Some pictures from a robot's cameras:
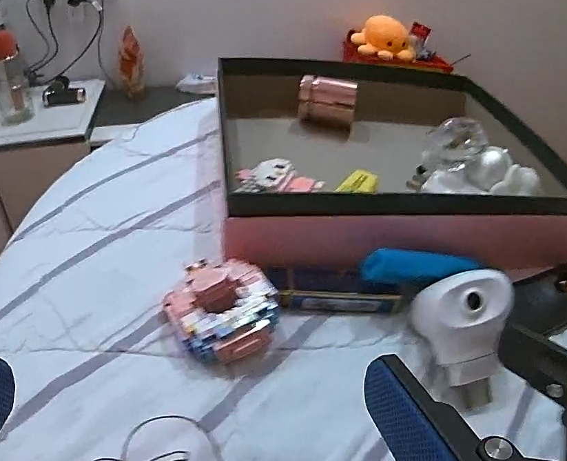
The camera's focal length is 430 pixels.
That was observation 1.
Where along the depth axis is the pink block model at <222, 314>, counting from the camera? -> Approximately 19.1 centimeters.
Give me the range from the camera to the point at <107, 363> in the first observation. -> Approximately 18.0 centimeters.
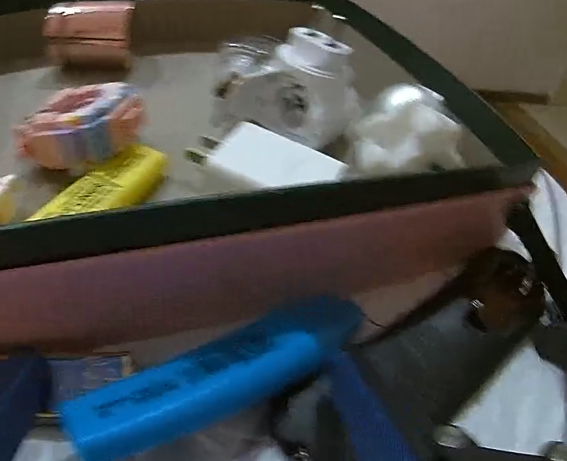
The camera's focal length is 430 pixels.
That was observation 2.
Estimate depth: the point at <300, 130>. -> Approximately 19.3 centimeters.
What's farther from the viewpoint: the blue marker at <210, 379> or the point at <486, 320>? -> The point at <486, 320>.
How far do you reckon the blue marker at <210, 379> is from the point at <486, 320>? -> Approximately 11.0 centimeters.
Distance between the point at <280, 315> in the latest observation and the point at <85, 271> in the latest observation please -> Approximately 6.0 centimeters.
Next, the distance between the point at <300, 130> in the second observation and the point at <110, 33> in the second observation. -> Approximately 12.4 centimeters.
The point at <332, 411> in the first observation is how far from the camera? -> Approximately 17.9 centimeters.
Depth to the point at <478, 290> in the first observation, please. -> Approximately 17.9 centimeters.
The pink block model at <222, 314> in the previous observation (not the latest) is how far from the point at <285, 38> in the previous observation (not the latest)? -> Approximately 126.2 centimeters.
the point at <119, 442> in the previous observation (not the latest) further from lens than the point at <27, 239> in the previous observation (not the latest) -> No.
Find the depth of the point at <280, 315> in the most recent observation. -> Approximately 12.8 centimeters.
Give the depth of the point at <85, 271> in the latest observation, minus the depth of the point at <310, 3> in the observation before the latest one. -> -112.4 centimeters.
